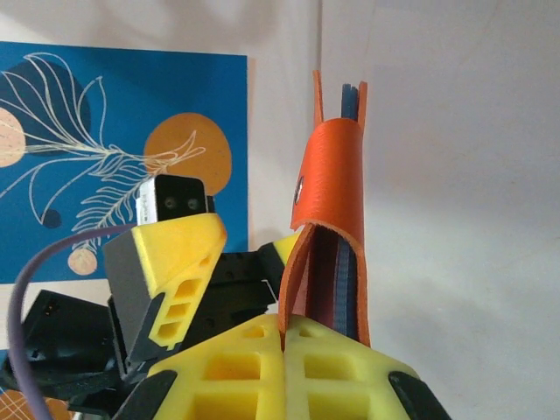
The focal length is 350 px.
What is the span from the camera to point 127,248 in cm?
15.3

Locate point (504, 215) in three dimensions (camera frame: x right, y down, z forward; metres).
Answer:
(0.155, 0.004, 0.233)

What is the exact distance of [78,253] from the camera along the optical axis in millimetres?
617

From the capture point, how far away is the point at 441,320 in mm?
300

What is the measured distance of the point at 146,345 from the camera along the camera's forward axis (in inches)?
5.84

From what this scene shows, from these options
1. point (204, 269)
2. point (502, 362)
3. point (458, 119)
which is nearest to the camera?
point (204, 269)

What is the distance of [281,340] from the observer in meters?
0.076

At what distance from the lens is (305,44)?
0.657 metres

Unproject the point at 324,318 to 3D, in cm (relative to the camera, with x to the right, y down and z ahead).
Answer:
(1.3, 3.1, 9.9)

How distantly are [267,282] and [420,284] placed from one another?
16.2 centimetres

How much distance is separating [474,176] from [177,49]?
55.1cm

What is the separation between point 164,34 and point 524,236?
624 millimetres

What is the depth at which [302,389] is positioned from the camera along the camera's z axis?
59mm

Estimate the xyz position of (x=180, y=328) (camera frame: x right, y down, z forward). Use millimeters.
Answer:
(-45, 55, 158)

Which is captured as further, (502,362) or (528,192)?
(502,362)

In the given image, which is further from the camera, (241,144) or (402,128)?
(241,144)

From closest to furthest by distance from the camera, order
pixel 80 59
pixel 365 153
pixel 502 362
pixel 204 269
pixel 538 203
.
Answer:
pixel 204 269, pixel 538 203, pixel 502 362, pixel 365 153, pixel 80 59

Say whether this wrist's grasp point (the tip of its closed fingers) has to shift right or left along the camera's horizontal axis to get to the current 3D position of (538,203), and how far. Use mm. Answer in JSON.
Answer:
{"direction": "right", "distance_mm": 157}

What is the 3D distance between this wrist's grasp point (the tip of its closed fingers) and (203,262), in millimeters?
61

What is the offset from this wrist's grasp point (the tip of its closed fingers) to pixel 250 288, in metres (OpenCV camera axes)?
(-0.021, 0.022, 0.153)

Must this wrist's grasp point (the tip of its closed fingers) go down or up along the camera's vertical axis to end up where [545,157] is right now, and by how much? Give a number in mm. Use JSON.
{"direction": "up", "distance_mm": 65}

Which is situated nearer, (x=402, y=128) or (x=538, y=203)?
(x=538, y=203)

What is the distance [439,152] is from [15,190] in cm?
66.5

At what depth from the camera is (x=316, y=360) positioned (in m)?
0.072

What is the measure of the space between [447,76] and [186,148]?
18.50 inches

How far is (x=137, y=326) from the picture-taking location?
0.468 feet

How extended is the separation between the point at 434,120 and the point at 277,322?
0.282 metres
